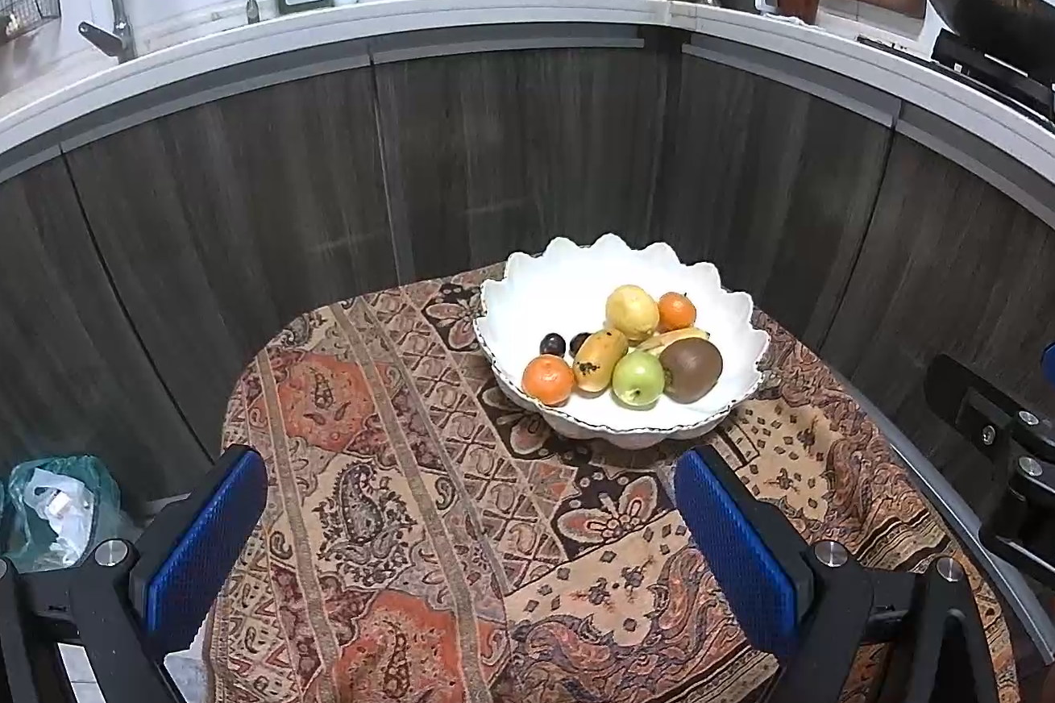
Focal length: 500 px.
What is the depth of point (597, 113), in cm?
67.1
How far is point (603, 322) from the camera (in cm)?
53.2
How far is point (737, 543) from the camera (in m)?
0.077
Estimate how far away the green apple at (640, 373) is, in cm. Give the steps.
Physical span: about 5.3 cm
Opposite edges: (631, 409), (646, 352)
Span in the image = sqrt((646 - 631)^2 + (409 - 352)^2) = 59 px
Depth = focal length * physical span / span in the image = 500 * 5.3 / 59 = 44.9 cm
